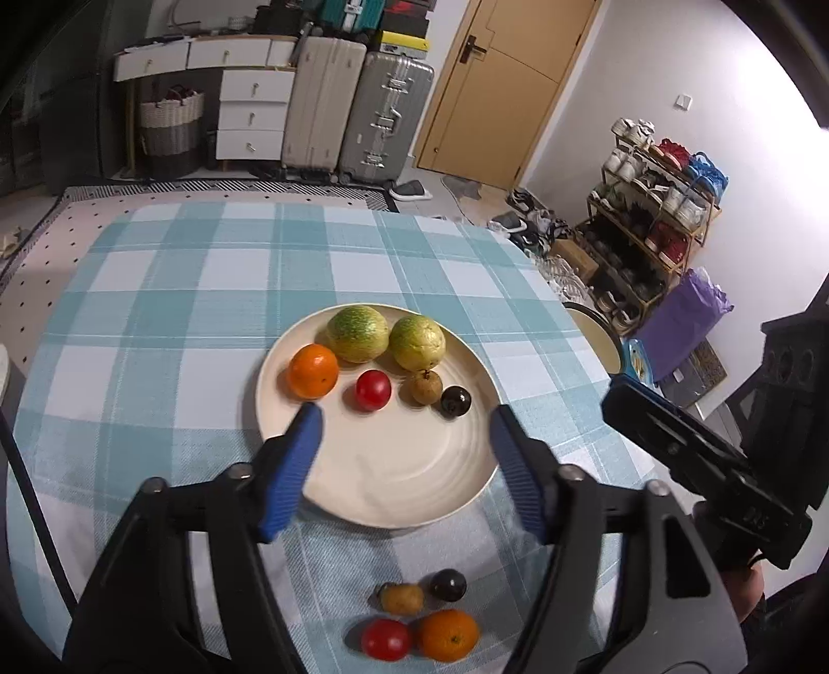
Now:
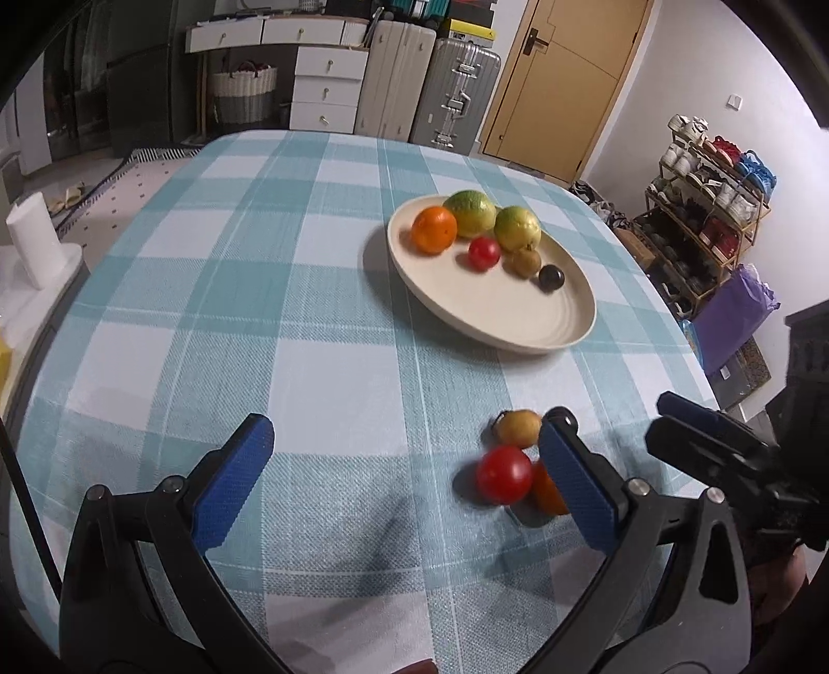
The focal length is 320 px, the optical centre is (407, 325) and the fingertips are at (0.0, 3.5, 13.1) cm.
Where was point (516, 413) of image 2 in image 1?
[399, 587]
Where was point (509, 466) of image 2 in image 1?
[388, 639]
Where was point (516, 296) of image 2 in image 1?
[412, 433]
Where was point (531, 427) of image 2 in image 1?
[411, 604]
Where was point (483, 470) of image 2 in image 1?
[367, 638]
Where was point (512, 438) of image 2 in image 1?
[394, 611]
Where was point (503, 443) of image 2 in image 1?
[386, 612]
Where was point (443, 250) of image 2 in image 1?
[323, 396]
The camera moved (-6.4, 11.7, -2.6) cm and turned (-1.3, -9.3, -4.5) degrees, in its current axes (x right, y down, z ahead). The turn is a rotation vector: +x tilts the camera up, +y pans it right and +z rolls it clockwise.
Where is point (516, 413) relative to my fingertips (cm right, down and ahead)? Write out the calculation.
In image 1: (399, 587)
Lens distortion: too large to triangulate
Depth ≈ 18.5 cm
Right of the camera ≈ 6.8 cm
Down from the camera ≈ 5.5 cm
From the fingertips = (right, down, depth) - fingertips = (6.8, 5.5, 18.5) - (0.0, 3.5, 13.1) = (6.8, 2.0, 5.4) cm
Between the fingers? no
